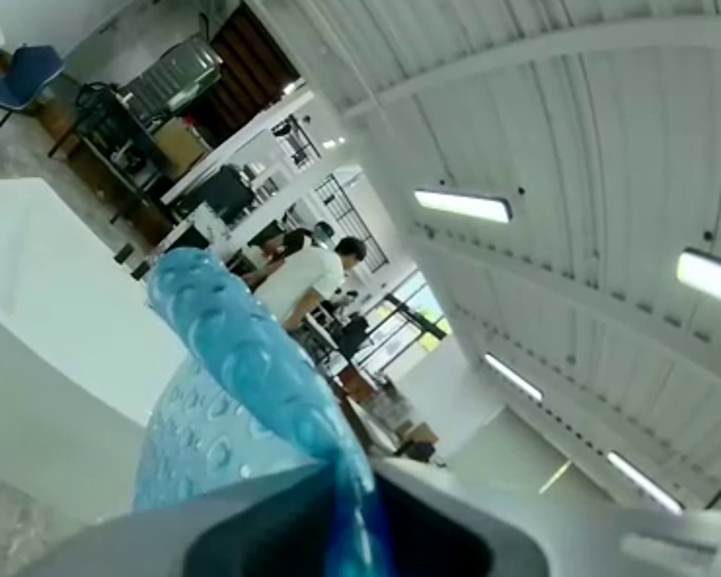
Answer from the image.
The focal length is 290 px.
> Would you say pixel (152, 92) lies more than 1 m from where the camera is?
A. Yes
B. No
A
> Pixel (490, 383) or pixel (110, 219), farther from camera?
A. pixel (110, 219)
B. pixel (490, 383)
B
> What's the range from the camera to pixel (532, 269)?
A. 1.75 m
B. 2.72 m
B
> Say whether pixel (509, 324) is located less than 2 m from the camera that shot this.
A. Yes
B. No
B
